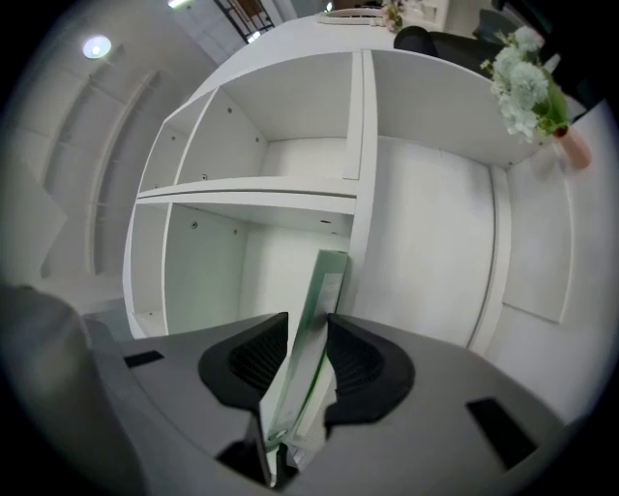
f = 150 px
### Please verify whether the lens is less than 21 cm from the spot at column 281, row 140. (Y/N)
N.

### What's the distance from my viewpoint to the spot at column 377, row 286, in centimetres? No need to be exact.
~35 cm.

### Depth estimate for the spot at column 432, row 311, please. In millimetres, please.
~299 mm.

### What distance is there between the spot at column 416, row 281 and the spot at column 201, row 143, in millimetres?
~596 mm.

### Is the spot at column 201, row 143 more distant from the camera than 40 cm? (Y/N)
N.

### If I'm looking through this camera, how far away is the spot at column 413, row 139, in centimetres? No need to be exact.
~31 cm.

